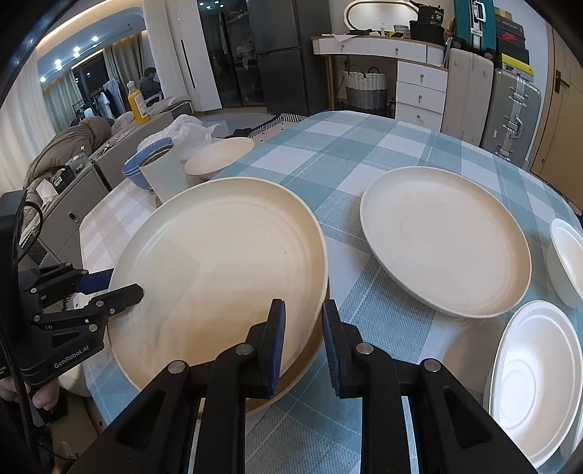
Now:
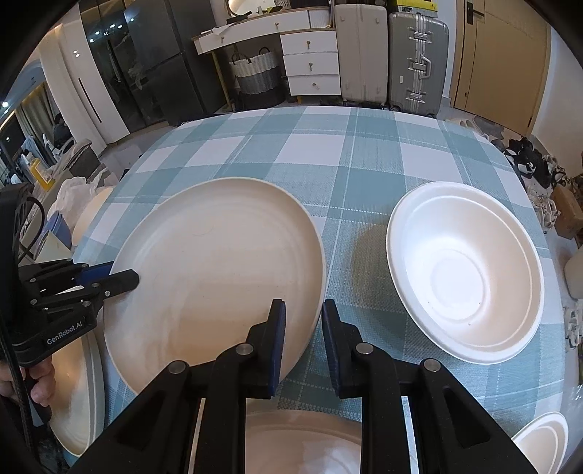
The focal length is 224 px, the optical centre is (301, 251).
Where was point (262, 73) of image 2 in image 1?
[372, 91]
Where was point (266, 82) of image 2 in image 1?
[374, 101]
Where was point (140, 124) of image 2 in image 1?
[235, 102]
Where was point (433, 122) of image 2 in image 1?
[539, 183]
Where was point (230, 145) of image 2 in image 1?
[417, 146]
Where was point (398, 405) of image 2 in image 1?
on the gripper
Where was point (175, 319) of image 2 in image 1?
[433, 254]
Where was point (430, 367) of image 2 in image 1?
on the gripper
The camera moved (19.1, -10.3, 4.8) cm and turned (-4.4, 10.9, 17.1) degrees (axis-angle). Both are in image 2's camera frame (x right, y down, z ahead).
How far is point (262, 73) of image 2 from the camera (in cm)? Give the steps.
In image 1: (372, 91)
Lens distortion: too large to triangulate
Depth ≈ 125.2 cm
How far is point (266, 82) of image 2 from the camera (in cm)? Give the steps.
In image 1: (374, 101)
Lens distortion: too large to triangulate
Depth ≈ 133.2 cm
